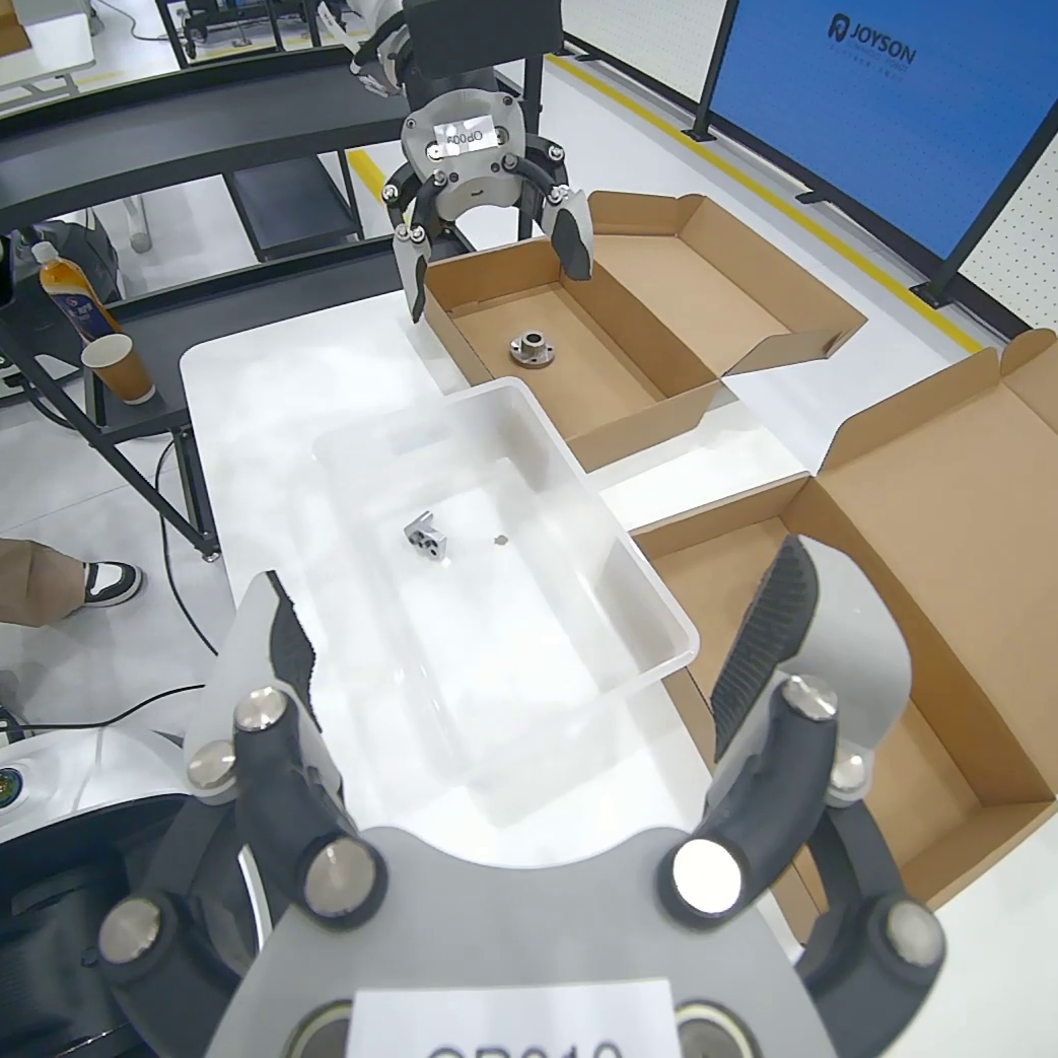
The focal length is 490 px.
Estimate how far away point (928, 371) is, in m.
1.509
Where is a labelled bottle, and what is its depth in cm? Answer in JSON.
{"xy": [64, 289], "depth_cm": 72.6}
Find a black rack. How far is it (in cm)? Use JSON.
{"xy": [166, 150], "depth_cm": 58.9}
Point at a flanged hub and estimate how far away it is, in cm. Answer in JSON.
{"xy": [531, 348], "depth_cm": 59.0}
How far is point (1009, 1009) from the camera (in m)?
0.303
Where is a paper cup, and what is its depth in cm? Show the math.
Position in the image: (118, 369)
Endpoints: (98, 338), (138, 405)
Apparent size = √((138 − 98)² + (405 − 338)²) = 78 px
True size ≈ 11.6 cm
Distance = focal length × true size / apparent size = 490 × 11.6 / 78 = 72.9 cm
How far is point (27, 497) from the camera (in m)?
1.081
